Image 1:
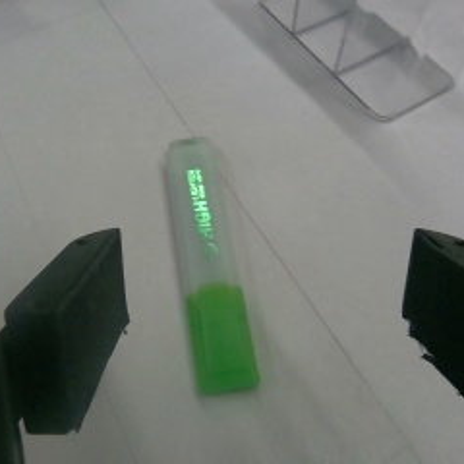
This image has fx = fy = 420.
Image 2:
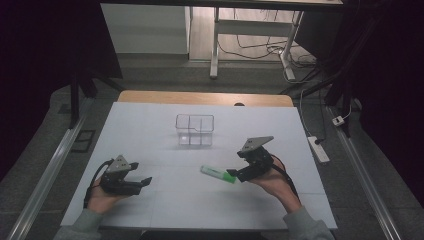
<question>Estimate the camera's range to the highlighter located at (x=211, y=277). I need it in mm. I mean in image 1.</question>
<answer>175 mm</answer>
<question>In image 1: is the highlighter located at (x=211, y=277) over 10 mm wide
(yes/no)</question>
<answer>yes</answer>
